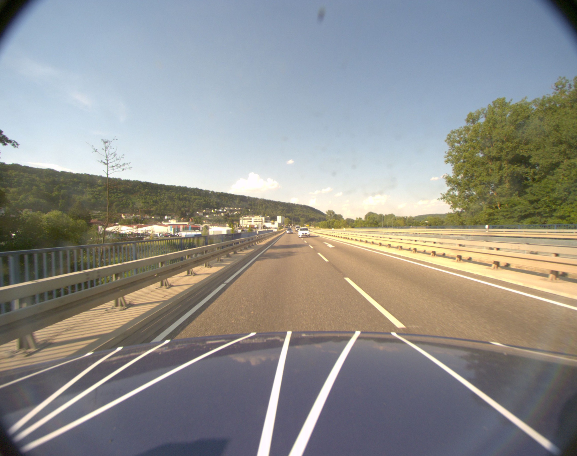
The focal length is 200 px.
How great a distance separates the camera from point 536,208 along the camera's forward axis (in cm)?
3691

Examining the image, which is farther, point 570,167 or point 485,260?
point 570,167

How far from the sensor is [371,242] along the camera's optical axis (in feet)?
55.6

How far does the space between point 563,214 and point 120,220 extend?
60920 mm

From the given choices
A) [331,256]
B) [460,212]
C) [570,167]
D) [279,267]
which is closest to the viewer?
[279,267]

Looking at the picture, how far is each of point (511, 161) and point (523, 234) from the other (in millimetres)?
62364

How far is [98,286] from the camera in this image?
3.40 meters

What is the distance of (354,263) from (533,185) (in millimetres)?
52644

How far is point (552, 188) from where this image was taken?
35392 millimetres

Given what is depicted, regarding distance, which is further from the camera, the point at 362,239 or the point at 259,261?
the point at 362,239

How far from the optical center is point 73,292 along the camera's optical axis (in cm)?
299

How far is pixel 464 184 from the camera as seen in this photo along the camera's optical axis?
55.5 metres

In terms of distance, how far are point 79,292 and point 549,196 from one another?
57478 millimetres

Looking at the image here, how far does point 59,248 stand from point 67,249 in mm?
582

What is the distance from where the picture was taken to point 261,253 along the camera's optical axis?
1367cm

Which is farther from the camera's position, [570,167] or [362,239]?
[570,167]

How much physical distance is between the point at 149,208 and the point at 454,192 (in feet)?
247

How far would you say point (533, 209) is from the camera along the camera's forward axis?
37.1m

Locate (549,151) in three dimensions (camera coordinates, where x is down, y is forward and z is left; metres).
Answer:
(-14.44, 37.35, -47.84)

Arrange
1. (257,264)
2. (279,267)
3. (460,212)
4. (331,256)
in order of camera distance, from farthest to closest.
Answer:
(460,212)
(331,256)
(257,264)
(279,267)

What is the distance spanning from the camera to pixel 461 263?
734 cm

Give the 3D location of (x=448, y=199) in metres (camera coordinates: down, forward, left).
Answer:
(-9.29, 61.92, -48.58)

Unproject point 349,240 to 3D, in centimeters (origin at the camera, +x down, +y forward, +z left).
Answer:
(99, 2026, -600)
